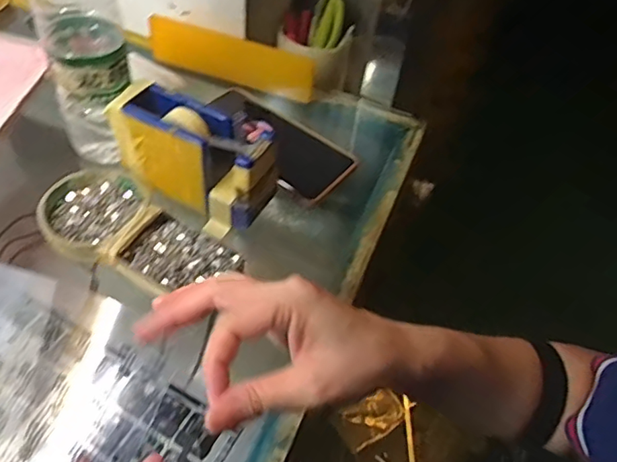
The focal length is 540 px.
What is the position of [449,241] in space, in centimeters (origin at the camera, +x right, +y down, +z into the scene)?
(31.1, 2.3, 118.4)

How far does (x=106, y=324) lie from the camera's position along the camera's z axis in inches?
13.05

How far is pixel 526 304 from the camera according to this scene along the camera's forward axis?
3.874 feet

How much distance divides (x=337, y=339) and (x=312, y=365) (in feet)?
0.06

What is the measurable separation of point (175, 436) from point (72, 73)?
283mm

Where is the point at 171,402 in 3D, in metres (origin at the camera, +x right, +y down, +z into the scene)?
(-0.092, 0.115, 0.361)

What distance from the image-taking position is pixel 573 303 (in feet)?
3.73

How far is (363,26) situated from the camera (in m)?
0.63

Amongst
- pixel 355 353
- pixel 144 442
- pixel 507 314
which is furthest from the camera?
pixel 507 314

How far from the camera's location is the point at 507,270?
3.821 feet

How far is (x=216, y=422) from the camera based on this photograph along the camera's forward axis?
26.8 cm

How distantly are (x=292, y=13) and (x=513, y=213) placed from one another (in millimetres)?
663

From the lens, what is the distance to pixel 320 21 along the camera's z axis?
0.62m

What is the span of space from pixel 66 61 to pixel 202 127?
0.11 meters

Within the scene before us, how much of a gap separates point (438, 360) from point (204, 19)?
0.45m

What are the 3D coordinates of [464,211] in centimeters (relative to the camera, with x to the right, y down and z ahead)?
(33.4, -4.2, 115.2)

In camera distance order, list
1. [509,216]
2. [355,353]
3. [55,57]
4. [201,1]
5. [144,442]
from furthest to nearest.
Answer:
1. [509,216]
2. [201,1]
3. [55,57]
4. [144,442]
5. [355,353]

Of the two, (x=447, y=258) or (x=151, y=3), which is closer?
(x=151, y=3)

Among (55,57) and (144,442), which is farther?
(55,57)

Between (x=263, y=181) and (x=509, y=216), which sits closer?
(x=263, y=181)

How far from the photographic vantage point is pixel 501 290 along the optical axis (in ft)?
3.91

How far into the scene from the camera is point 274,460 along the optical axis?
0.35 meters

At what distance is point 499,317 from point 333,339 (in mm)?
1044
